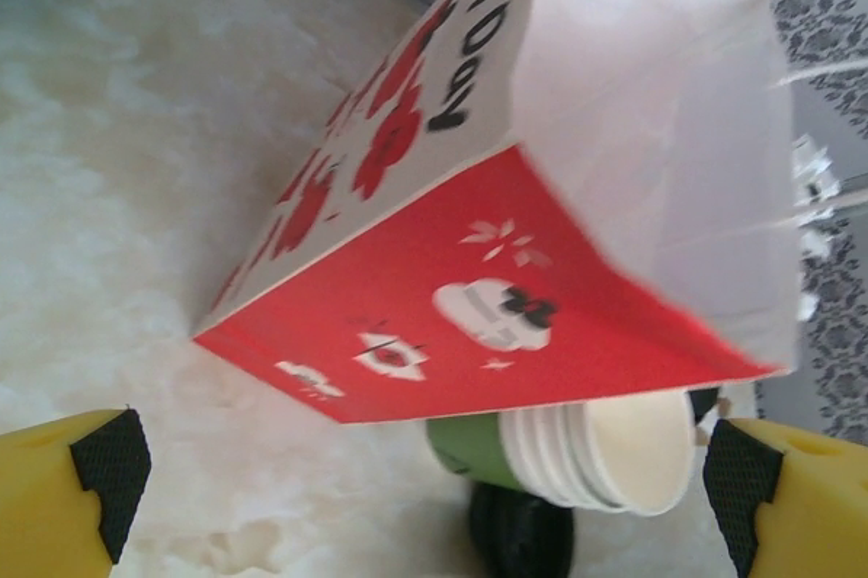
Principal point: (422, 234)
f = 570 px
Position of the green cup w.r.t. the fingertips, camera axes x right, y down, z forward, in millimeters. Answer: 26, 90, 249
